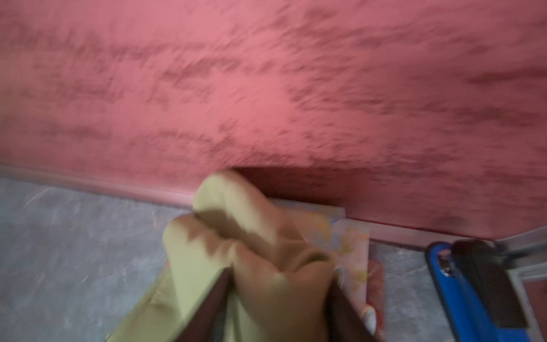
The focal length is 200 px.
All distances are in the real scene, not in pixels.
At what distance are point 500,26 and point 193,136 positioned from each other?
8.27 inches

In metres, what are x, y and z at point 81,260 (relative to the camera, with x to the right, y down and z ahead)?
(-0.270, 0.118, 0.280)

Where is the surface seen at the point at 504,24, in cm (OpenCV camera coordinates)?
(9.8, -5.8, 8.5)

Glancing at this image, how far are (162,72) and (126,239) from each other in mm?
257

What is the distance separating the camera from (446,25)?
8.8cm

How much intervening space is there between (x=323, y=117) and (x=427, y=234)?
8.83 inches

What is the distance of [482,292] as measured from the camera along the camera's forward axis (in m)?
0.179

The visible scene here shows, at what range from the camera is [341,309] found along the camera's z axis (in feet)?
0.225

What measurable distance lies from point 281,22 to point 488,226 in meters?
0.298

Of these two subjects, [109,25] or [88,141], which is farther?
[88,141]

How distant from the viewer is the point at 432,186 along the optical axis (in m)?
0.187

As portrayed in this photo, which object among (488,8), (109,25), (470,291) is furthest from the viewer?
(470,291)

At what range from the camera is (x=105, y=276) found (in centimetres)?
26.6

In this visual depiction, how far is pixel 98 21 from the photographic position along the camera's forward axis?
4.57 inches

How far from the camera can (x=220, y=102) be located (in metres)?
0.152

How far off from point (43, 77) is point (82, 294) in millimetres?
247

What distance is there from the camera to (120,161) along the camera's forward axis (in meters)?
0.286

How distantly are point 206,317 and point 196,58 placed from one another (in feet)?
0.422

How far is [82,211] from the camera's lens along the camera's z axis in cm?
32.0

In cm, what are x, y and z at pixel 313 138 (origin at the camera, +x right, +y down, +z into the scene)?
(3.2, -2.5, 16.4)

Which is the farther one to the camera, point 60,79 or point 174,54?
point 60,79

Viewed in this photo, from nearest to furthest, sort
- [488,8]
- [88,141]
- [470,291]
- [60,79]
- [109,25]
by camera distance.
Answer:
1. [488,8]
2. [109,25]
3. [60,79]
4. [470,291]
5. [88,141]

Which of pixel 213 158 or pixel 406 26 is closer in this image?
pixel 406 26
